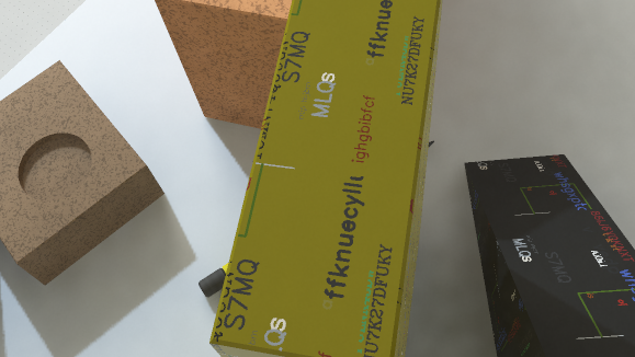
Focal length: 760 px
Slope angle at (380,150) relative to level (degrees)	0°
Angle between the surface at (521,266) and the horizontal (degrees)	40°
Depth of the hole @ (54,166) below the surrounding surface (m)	0.006m
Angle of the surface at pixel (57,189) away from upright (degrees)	90°
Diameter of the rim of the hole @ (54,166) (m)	0.038m
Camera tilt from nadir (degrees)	25°
